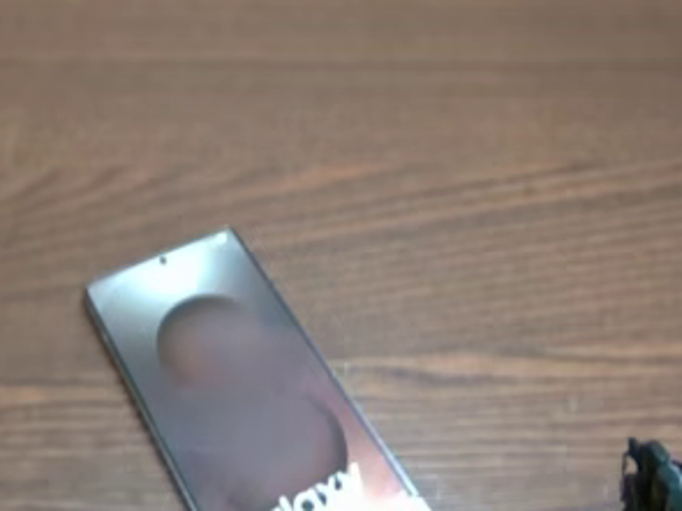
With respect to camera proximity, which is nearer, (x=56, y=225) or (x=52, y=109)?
(x=56, y=225)

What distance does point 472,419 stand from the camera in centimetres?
33.3

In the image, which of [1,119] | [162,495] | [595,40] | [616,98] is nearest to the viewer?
[162,495]

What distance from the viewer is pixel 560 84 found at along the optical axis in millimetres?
494

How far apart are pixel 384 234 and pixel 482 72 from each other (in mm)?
162

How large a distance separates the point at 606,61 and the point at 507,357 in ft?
0.86

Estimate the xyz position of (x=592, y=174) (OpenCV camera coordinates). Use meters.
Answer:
(0.144, -0.047, 0.446)

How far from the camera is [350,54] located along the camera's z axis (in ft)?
1.56

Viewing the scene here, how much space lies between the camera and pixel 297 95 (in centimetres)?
44.5

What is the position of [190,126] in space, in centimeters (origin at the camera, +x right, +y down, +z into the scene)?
(-8.5, -7.3, 41.4)

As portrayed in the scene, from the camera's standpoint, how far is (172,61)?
44.5 cm

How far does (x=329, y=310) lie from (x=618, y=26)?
1.116 feet

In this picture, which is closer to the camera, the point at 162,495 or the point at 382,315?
the point at 162,495

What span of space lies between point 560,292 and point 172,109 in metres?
0.23

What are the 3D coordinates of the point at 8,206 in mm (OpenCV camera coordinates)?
(-165, -24, 357)

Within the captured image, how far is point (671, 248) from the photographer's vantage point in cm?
41.9

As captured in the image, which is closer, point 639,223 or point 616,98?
point 639,223

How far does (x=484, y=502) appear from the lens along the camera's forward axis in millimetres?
311

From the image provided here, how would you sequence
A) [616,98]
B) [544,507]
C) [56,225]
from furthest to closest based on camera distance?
[616,98], [56,225], [544,507]

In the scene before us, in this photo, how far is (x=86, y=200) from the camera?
1.206 ft

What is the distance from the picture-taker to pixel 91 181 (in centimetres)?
37.6

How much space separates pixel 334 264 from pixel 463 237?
0.240 feet

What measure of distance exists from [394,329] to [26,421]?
165mm
